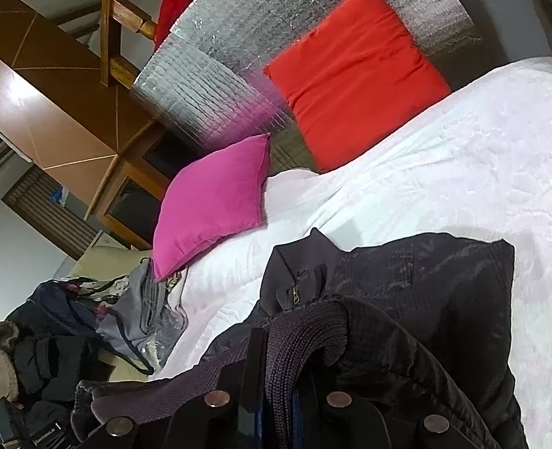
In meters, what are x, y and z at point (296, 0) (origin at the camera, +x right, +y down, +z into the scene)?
(0.054, -0.585, 0.675)

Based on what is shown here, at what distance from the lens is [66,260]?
355.8 centimetres

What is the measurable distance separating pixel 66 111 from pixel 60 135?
0.362 feet

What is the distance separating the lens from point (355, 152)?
697mm

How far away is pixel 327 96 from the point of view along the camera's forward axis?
0.727 meters

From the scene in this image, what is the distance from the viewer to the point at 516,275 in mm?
248

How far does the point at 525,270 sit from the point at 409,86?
1.636ft

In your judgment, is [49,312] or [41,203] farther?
[41,203]

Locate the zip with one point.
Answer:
(296, 296)

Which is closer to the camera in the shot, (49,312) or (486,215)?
(486,215)

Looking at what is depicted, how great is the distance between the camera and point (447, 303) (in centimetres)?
25.4

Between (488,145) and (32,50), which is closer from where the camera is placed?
(488,145)

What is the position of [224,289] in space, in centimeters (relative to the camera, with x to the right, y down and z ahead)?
(-12.6, 15.9, 76.2)

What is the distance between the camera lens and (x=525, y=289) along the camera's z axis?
0.230 m

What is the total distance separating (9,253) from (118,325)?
351.9 cm

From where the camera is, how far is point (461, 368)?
20.1 cm

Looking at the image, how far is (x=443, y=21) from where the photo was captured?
0.600 meters

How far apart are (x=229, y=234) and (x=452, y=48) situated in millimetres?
750
